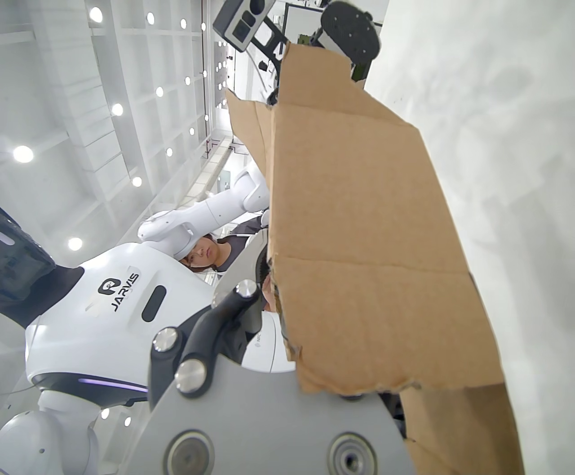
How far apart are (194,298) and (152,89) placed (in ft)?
20.483

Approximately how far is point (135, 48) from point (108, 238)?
4.037 meters

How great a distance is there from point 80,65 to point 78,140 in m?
1.310

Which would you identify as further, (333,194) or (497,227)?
(497,227)

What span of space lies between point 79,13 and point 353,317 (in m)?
5.962

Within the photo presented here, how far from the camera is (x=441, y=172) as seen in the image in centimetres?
25.9

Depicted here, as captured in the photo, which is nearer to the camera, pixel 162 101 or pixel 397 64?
pixel 397 64

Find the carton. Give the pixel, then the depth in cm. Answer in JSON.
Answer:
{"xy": [360, 248], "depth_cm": 7.2}

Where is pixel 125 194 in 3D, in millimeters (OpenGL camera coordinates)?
(-3404, 724, -4649)

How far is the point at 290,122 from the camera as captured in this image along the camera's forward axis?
0.311 ft

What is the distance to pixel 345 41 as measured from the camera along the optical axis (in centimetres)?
19.1

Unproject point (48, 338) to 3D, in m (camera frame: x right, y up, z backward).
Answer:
(-0.360, -0.175, -0.304)

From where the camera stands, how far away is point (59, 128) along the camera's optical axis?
3471 mm

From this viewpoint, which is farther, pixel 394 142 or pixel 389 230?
pixel 394 142

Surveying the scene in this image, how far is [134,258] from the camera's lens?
417 millimetres

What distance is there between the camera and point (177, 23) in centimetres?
508.3

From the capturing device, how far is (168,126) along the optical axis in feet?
18.480

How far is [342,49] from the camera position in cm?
19.8
